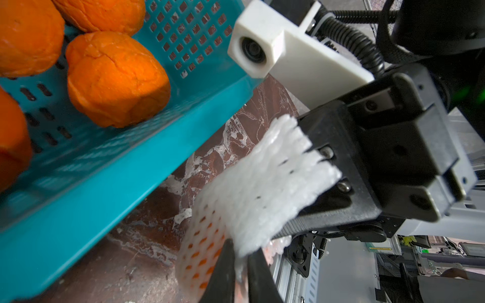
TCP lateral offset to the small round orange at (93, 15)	10.9 centimeters to the left.
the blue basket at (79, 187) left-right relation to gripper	Left.
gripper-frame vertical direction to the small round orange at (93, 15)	Up.
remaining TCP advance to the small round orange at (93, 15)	9.2 centimeters.
